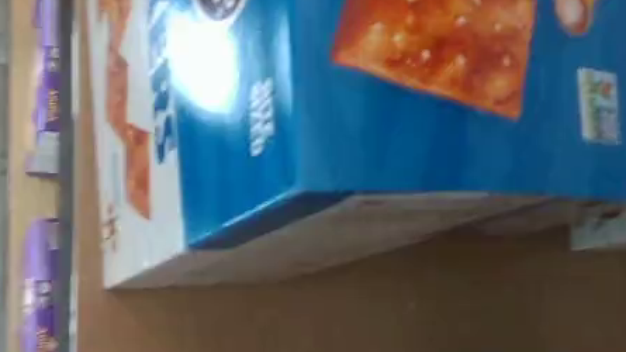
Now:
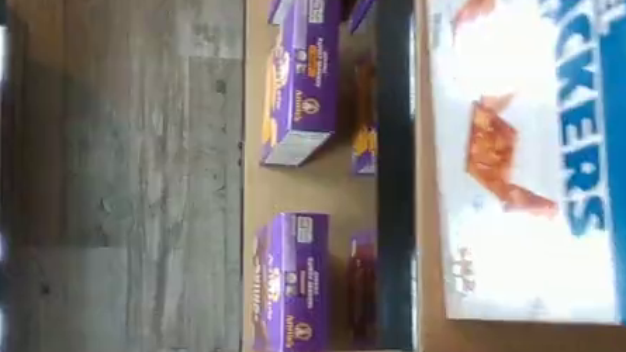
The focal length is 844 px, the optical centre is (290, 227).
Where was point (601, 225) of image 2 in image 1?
[172, 145]
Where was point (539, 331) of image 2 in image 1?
[209, 300]
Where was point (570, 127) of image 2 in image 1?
[153, 46]
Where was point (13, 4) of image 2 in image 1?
out of view
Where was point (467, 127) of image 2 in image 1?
[105, 73]
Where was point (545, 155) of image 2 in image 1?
[142, 83]
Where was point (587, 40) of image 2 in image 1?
out of view
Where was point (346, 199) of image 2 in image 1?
hidden
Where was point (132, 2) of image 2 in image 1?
out of view
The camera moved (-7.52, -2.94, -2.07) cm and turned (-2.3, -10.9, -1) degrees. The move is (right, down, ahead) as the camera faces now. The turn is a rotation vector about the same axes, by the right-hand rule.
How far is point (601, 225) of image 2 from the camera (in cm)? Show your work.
In image 1: (172, 145)
Lens distortion: small
Without the rotation = (172, 145) rotated by (2.3, 10.9, 1) degrees = (335, 111)
Parallax in x = 335 - 601 = -266 px
Pixels from centre = 335 - 290 = 45 px
Depth = (focal length * move right - pixels from centre * move ahead) / parallax = (844 * (-7.52) - 45 * (-2.07)) / (-266) = (-6346.88 - (-93.15)) / (-266) = -6253.73 / (-266) = 23.5 cm
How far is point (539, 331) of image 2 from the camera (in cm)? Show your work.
In image 1: (209, 300)
Lens distortion: small
Without the rotation = (209, 300) rotated by (2.3, 10.9, 1) degrees = (369, 266)
Parallax in x = 369 - 539 = -170 px
Pixels from centre = 369 - 290 = 79 px
Depth = (focal length * move right - pixels from centre * move ahead) / parallax = (844 * (-7.52) - 79 * (-2.07)) / (-170) = (-6346.88 - (-163.53)) / (-170) = -6183.35 / (-170) = 36.4 cm
